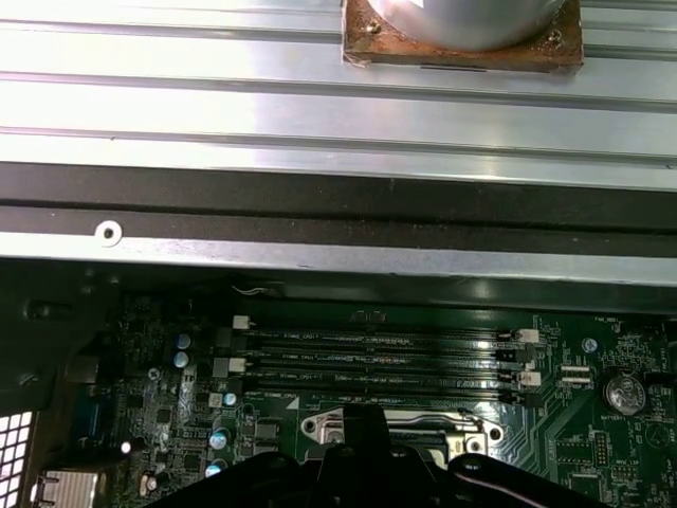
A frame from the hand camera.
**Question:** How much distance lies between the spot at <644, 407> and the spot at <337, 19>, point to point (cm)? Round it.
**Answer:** Looks like 30 cm.

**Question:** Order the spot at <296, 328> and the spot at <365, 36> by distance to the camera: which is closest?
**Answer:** The spot at <296, 328>, it seems.

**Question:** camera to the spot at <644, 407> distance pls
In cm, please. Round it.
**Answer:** Its depth is about 22 cm.

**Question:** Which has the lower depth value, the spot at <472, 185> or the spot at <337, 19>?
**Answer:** Should be the spot at <472, 185>.

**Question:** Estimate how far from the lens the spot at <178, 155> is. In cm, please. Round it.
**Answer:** Looks like 27 cm.

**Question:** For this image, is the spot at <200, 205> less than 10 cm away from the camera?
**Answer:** Yes

